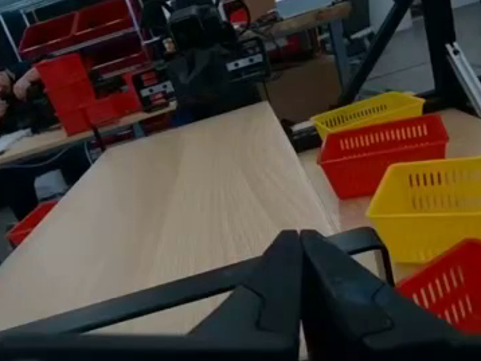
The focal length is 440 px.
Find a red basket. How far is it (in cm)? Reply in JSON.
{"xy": [352, 161], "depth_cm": 52.8}
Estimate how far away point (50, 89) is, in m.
2.176
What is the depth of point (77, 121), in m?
2.240
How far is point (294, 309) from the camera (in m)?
0.068
